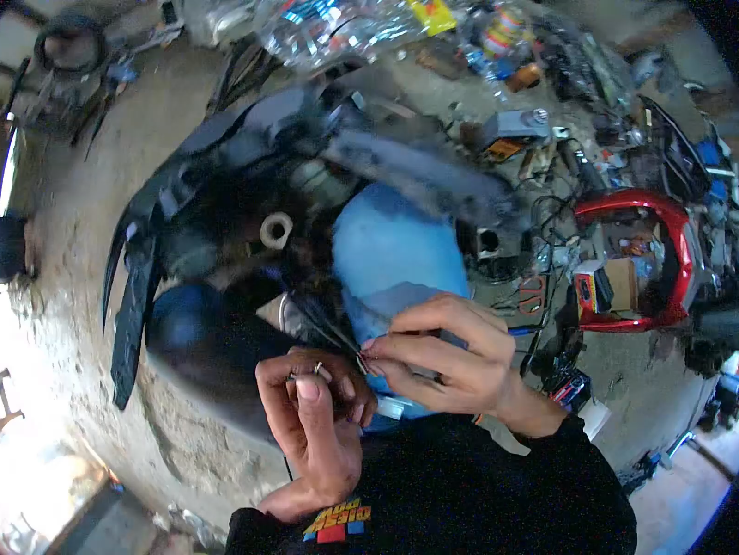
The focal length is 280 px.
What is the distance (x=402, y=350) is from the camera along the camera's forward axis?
17.2 cm

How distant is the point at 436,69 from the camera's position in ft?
1.870

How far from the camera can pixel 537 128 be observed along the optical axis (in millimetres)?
426

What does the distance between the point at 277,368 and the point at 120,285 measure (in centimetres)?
17.9

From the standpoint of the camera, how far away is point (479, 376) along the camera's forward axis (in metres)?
0.167

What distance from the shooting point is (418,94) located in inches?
23.67

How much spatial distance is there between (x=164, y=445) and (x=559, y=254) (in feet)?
4.814

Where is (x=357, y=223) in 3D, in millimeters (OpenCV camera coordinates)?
(-10, -43, 224)

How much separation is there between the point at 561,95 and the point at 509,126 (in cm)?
42.2

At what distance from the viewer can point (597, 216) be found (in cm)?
65.6

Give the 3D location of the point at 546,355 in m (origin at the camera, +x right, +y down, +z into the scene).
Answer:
(0.530, 0.227, 0.699)

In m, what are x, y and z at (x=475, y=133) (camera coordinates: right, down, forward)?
(0.269, -0.358, 0.609)

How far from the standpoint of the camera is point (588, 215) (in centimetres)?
64.5

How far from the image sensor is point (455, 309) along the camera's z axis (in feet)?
0.579

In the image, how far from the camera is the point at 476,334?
17.7cm
